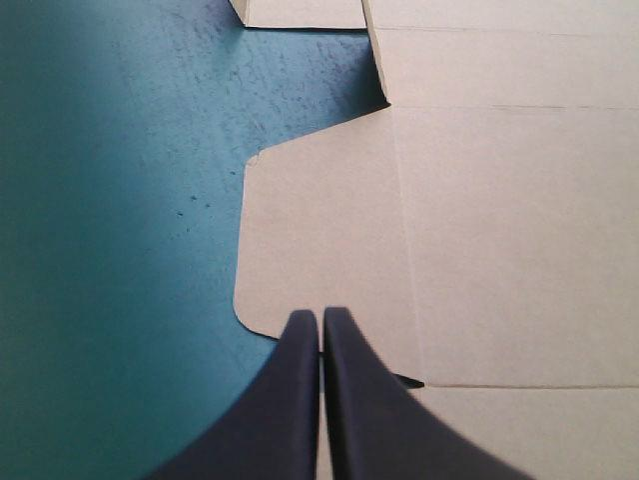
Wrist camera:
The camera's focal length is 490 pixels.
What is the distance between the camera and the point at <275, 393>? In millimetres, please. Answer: around 80 millimetres
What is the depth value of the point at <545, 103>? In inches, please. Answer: around 14.8 inches
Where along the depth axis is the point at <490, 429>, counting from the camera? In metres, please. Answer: around 0.245 metres
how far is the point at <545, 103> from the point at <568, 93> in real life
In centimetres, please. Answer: around 2.4 centimetres
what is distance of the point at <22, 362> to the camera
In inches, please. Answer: around 9.8 inches
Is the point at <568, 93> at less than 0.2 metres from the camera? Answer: nope
